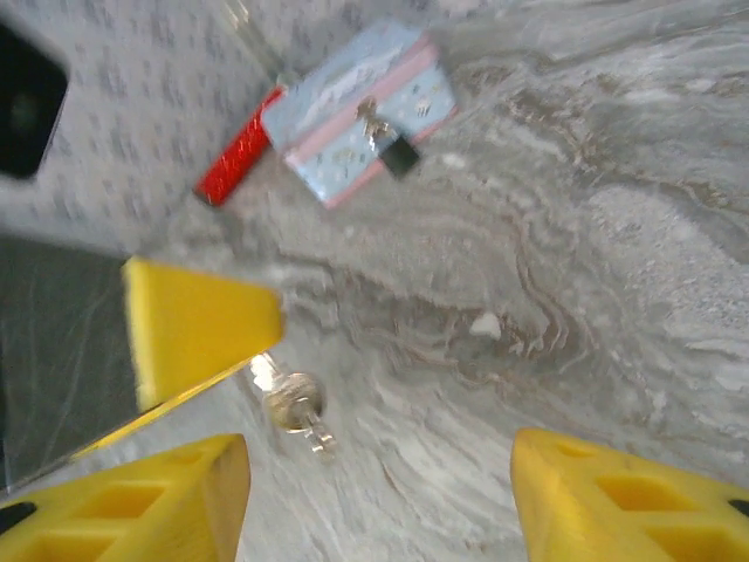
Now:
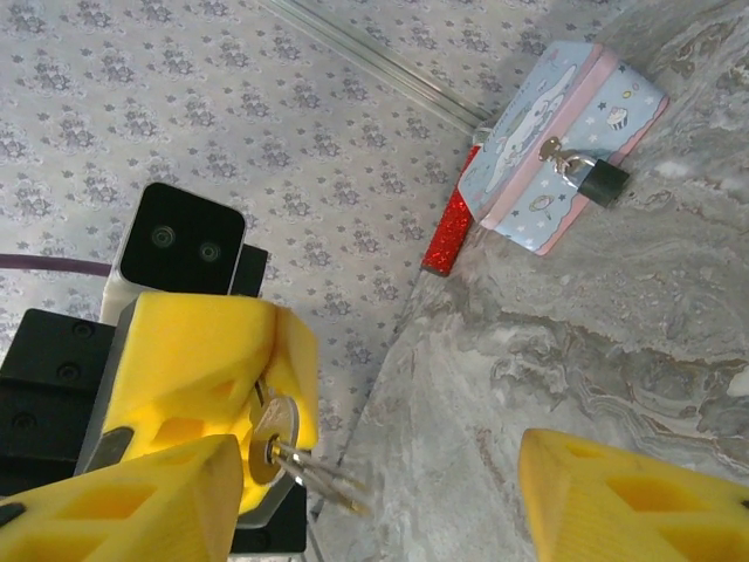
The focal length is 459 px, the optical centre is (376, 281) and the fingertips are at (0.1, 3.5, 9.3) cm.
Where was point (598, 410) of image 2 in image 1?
[365, 343]
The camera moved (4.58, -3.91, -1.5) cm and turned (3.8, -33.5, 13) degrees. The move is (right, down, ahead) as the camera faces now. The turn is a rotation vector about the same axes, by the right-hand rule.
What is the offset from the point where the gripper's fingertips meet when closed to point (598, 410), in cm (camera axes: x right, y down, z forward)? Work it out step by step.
In image 1: (365, 343)
Lens distortion: small
Corrected for the turn = (365, 343) rotated by (-3.8, 33.5, -13) degrees = (687, 356)
Parallax in x = 687 − 598 = 89 px
Pixels from centre = 687 − 376 = 311 px
Depth = (focal length × move right − pixels from centre × move ahead) / parallax = (459 × 4.58 − 311 × (-1.5)) / 89 = (2102.22 − (-466.5)) / 89 = 2568.72 / 89 = 28.9 cm
Right of the camera ≈ 14.2 cm
Down from the camera ≈ 8.2 cm
From the fingertips = (right, down, depth) − fingertips = (14.2, 8.2, 28.9) − (0.1, 3.5, 9.3) = (14.1, 4.7, 19.6) cm
Between the fingers? no
